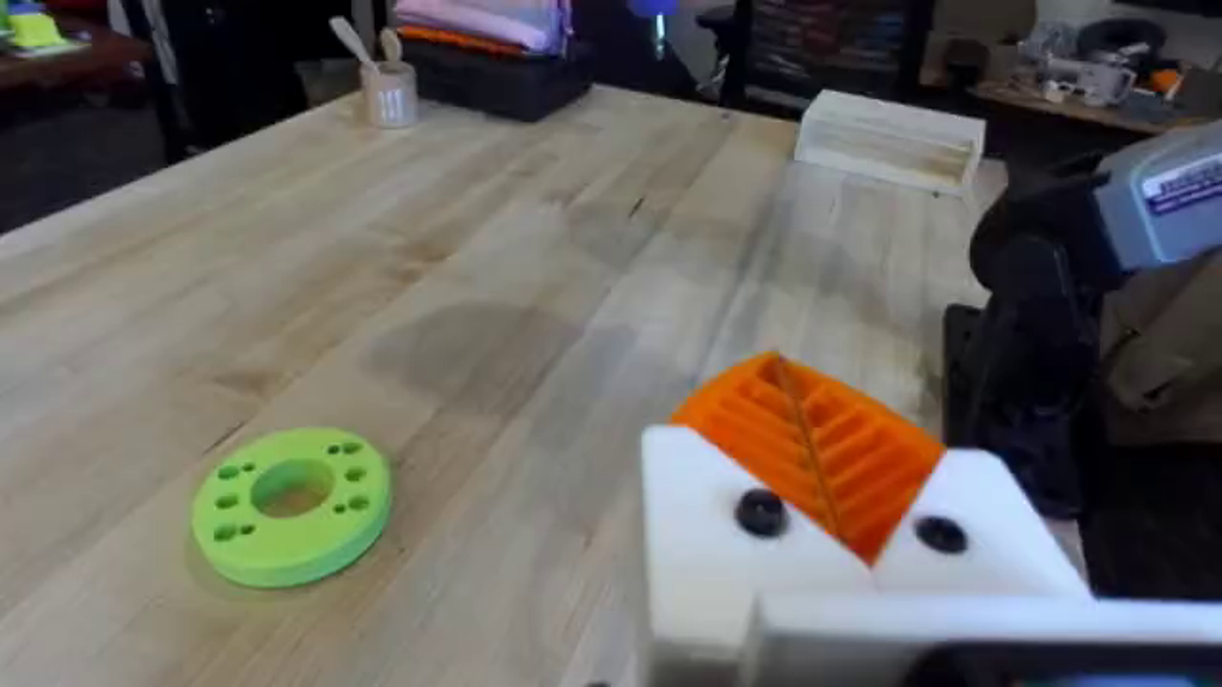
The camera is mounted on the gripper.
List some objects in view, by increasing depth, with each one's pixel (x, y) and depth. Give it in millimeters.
- green plastic disc: [300, 506], 344 mm
- white wooden box: [927, 149], 741 mm
- wooden cup: [390, 92], 749 mm
- wooden spoon: [390, 42], 759 mm
- black box: [516, 88], 786 mm
- folded cloth: [413, 31], 823 mm

